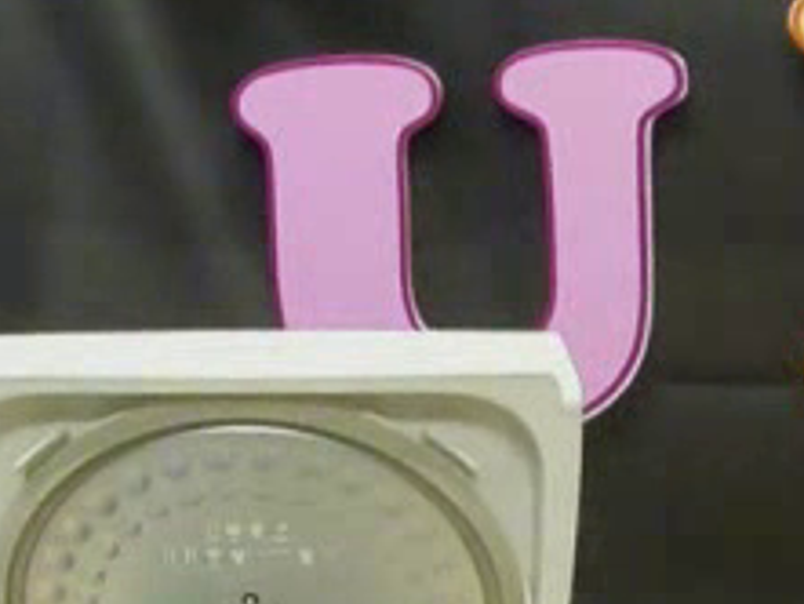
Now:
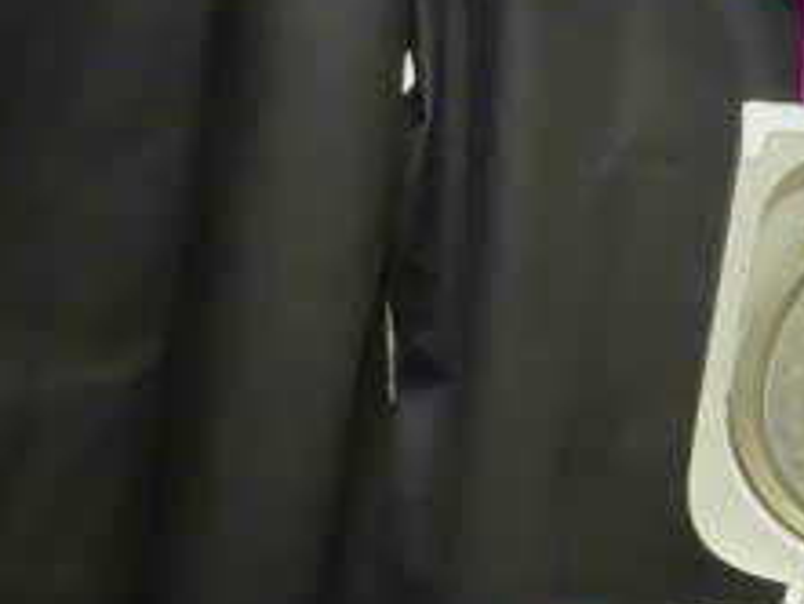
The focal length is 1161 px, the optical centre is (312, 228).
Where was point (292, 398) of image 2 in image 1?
out of view
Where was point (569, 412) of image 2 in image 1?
out of view
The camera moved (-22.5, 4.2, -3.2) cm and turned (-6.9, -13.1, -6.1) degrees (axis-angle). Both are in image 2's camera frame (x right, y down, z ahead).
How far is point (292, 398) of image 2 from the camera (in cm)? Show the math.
In image 1: out of view, so can't triangulate
Depth: about 77.3 cm
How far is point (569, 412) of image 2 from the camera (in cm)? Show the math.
In image 1: out of view, so can't triangulate
Depth: about 86.2 cm
